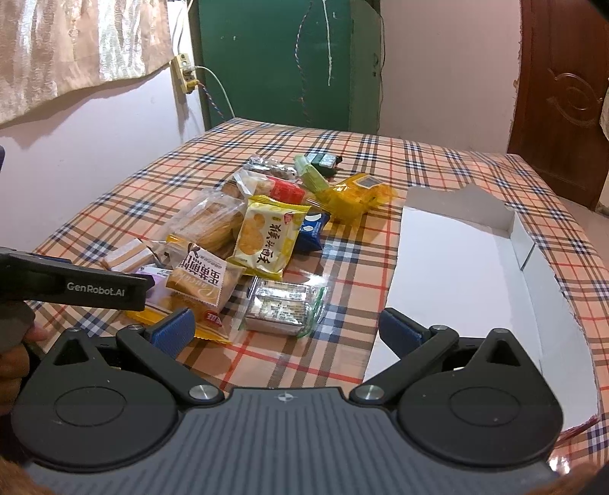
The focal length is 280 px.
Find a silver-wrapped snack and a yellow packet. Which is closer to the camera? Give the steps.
Silver-wrapped snack: at (284, 307), depth ≈ 21.8 cm
Yellow packet: at (267, 238), depth ≈ 27.1 cm
Depths: 21.8 < 27.1
Closer to the camera: silver-wrapped snack
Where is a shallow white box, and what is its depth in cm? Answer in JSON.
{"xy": [457, 274], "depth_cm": 25.4}
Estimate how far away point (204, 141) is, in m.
0.608
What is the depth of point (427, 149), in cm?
55.5
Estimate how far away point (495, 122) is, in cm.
121.8
